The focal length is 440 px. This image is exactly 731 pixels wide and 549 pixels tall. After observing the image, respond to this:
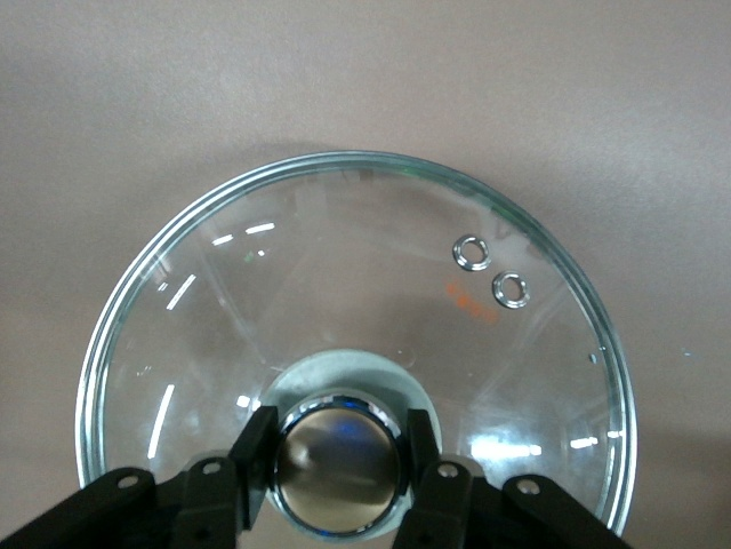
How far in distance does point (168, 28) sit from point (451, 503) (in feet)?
0.84

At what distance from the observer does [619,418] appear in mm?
190

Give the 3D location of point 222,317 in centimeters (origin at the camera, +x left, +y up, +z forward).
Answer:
(7.7, -2.0, 23.3)

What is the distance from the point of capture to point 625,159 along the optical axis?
0.25m

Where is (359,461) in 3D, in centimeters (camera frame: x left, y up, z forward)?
(0.3, -5.4, 13.1)

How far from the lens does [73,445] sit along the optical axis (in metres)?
0.31

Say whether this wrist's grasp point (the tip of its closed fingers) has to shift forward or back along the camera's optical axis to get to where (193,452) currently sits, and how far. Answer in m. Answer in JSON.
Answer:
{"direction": "forward", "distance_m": 0.050}

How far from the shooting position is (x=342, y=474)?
13.1 cm

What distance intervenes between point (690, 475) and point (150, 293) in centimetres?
37.1

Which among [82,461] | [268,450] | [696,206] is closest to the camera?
[268,450]

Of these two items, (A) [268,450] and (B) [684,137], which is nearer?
(A) [268,450]

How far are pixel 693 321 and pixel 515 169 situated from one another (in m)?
0.15

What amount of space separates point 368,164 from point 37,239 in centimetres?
21.0

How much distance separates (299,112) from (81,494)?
0.20 meters

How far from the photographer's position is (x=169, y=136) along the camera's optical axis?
0.25m

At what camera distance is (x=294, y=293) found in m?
0.25

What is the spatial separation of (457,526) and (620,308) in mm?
236

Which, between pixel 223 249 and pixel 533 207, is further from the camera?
pixel 533 207

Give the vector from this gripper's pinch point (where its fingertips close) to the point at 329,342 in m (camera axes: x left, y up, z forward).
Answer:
(0.013, 0.025, 0.099)

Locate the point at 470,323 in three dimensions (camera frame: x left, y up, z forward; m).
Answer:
(-0.058, -0.025, 0.255)

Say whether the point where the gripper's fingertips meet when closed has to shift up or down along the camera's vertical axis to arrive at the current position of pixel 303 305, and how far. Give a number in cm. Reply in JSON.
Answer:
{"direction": "up", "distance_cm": 4.7}

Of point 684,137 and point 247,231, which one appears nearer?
point 247,231

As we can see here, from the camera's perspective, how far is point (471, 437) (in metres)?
0.24

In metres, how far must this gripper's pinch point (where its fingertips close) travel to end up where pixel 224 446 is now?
0.09

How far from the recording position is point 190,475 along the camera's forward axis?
0.11 metres

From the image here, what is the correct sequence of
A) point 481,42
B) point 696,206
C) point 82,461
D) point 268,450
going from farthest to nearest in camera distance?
point 696,206
point 481,42
point 82,461
point 268,450

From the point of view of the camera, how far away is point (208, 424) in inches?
8.68
